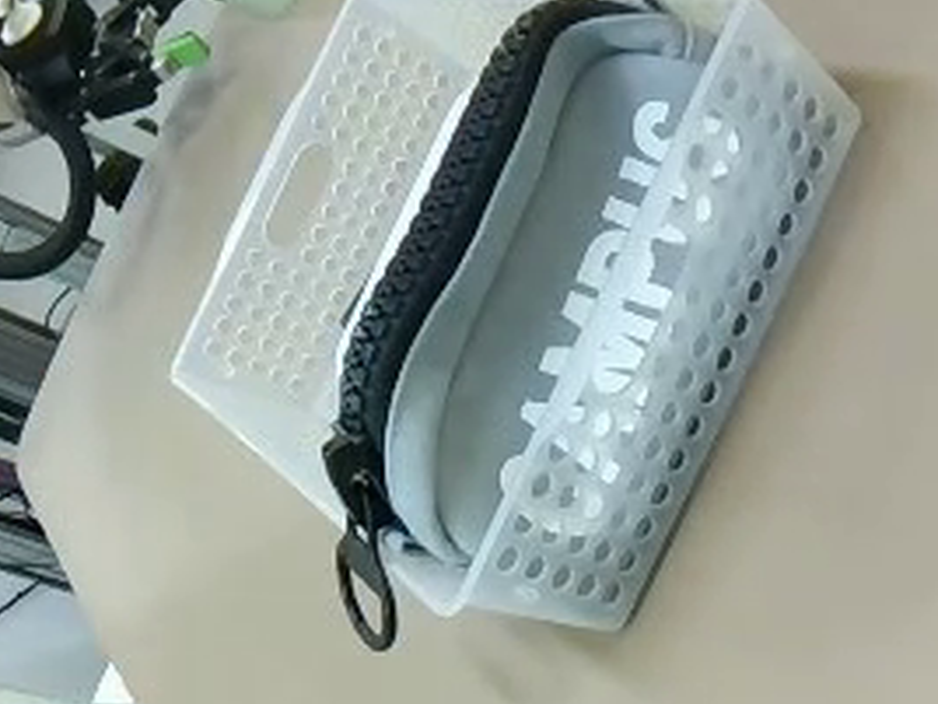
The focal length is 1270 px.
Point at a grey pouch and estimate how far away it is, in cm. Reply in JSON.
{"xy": [456, 330], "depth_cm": 39.2}
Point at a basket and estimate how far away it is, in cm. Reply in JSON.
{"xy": [722, 197], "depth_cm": 37.5}
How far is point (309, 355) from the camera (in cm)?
61.9
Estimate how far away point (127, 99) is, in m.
0.952
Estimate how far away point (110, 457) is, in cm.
83.8
